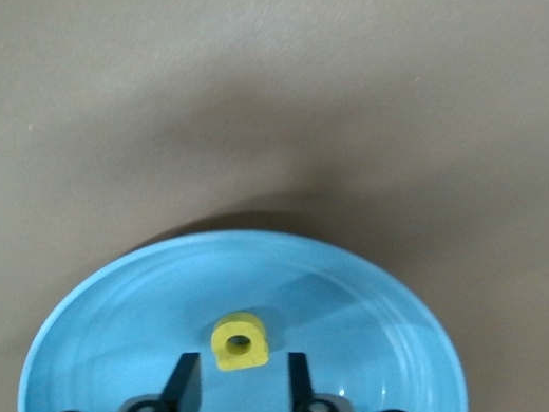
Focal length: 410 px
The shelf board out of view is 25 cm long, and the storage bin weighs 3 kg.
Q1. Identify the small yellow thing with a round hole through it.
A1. It is a small block-like piece with a rounded top, possibly a toy part.

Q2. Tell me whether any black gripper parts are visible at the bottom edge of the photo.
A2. Yes, they are.

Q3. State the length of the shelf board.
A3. 25 cm

Q4. Give me the depth of the blue plate at pixel column 97, row 313. Tell me briefly.
A4. 17.0 centimeters.

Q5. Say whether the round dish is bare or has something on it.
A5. It has a small object on it.

